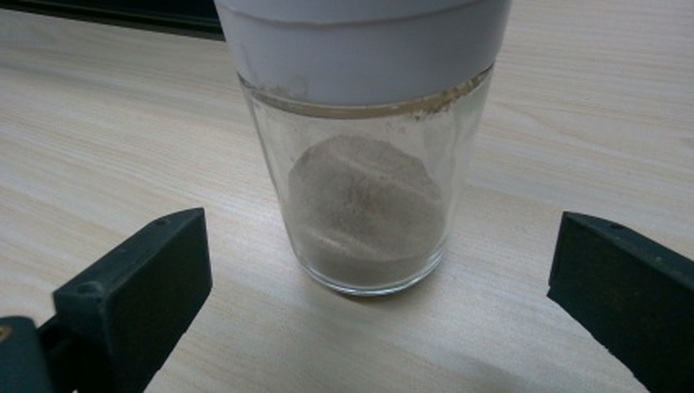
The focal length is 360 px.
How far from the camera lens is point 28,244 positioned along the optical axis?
7.17 inches

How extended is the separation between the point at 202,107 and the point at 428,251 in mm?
202

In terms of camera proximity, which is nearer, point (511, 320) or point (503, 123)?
point (511, 320)

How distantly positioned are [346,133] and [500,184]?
0.429 ft

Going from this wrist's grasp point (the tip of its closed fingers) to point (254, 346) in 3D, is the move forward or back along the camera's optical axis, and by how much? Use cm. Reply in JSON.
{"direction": "forward", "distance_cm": 2.9}

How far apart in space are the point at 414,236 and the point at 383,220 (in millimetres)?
17

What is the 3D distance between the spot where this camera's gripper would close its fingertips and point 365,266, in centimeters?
2.9

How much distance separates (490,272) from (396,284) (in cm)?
4.6

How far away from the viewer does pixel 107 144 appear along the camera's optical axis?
0.772 feet

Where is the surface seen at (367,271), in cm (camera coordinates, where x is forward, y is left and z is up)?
(13.5, -0.8, -2.8)

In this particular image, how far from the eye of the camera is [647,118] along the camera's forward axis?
0.718ft

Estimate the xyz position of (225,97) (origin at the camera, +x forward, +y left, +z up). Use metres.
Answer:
(0.265, 0.091, 0.074)

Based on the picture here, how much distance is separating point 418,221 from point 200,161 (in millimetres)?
155

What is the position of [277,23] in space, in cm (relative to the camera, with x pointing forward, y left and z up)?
(7.4, 1.4, 3.6)

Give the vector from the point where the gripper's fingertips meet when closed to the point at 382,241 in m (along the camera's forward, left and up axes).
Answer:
(0.010, -0.003, -0.009)

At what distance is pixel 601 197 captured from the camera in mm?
180

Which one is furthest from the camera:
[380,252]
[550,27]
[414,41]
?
[550,27]

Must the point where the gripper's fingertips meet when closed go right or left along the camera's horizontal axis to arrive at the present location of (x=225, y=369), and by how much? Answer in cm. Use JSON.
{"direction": "left", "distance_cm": 5.6}

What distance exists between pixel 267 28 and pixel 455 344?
127 millimetres

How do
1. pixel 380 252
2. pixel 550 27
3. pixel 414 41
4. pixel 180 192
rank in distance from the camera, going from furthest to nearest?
pixel 550 27, pixel 180 192, pixel 380 252, pixel 414 41

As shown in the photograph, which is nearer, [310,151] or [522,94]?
[310,151]

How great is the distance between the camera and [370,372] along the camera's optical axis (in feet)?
0.435

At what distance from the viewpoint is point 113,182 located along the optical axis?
21.0 cm

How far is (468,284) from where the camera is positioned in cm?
15.4

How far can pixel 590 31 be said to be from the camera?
0.302 meters

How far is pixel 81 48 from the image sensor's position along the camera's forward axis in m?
0.338

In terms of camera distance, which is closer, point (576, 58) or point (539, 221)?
point (539, 221)
